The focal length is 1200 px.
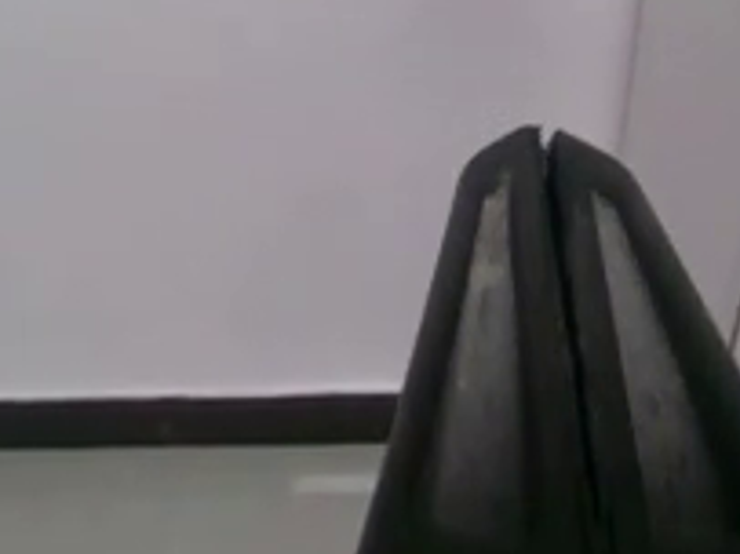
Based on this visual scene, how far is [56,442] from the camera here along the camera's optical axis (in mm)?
1167

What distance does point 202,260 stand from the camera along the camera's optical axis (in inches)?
39.77

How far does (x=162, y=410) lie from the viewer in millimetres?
1134

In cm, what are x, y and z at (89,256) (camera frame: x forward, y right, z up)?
(100.7, -23.6, 1.7)

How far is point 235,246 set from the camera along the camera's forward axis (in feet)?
3.280

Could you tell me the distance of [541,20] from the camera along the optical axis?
32.99 inches

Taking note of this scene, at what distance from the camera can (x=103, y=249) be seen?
3.293ft

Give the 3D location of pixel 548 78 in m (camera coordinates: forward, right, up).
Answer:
(0.872, 0.130, 0.148)

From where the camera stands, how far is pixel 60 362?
110.6 centimetres

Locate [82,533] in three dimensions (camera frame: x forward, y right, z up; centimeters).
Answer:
(112.7, -26.9, -23.8)

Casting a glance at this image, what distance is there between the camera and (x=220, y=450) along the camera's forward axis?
117.4 cm

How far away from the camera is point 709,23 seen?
2.095ft
